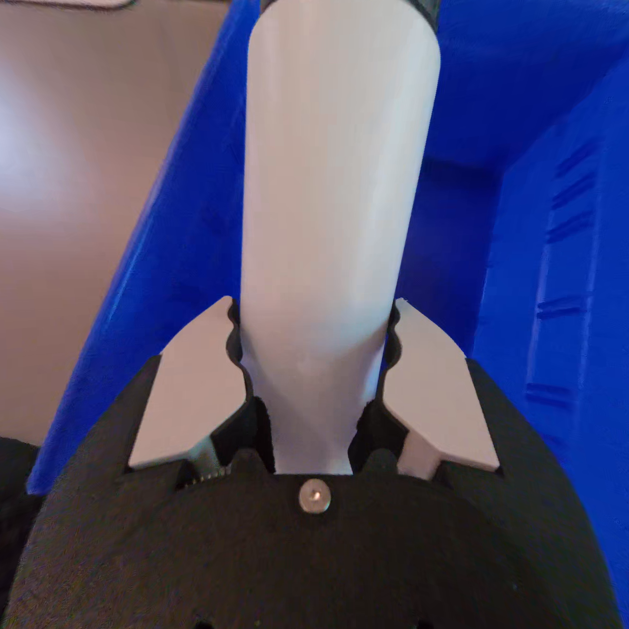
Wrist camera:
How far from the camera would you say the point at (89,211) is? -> 23.0 cm
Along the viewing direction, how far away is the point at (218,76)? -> 13.2 cm
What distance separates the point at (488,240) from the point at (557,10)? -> 12.5 cm
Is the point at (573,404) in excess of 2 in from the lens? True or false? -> True
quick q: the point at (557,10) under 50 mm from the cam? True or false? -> False
